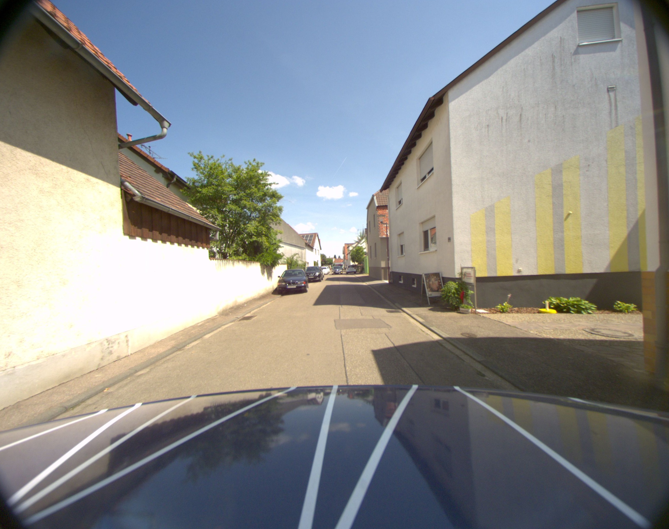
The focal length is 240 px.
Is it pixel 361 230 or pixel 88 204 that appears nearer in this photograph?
pixel 88 204

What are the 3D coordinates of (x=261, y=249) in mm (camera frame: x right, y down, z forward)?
(-4260, -863, 13799)

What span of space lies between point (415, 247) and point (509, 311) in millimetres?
4954

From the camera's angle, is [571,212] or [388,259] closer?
[571,212]

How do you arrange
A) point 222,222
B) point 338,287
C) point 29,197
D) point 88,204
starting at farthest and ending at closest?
point 338,287 > point 222,222 > point 88,204 > point 29,197

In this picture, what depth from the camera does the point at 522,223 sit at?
7.25 metres

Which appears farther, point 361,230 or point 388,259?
point 361,230

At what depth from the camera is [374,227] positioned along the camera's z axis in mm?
24117

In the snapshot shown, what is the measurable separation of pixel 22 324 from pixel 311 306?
290 inches

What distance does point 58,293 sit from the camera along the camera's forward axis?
11.1ft

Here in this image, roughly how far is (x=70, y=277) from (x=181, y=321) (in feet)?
9.35

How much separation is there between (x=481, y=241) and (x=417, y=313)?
3.05m

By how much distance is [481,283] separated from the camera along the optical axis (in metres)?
7.44

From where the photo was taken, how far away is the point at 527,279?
23.8 feet

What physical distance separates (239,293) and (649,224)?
421 inches

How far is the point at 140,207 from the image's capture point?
4479 mm

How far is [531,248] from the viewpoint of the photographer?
7.24 metres

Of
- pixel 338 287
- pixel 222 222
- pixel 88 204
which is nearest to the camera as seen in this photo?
pixel 88 204

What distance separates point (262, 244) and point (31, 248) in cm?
958

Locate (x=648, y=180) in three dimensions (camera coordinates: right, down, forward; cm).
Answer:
(383, -102, 286)

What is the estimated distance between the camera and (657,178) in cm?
280

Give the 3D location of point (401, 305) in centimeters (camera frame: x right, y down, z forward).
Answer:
(269, 166, 941)

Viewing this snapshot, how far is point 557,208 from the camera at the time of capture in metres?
7.11
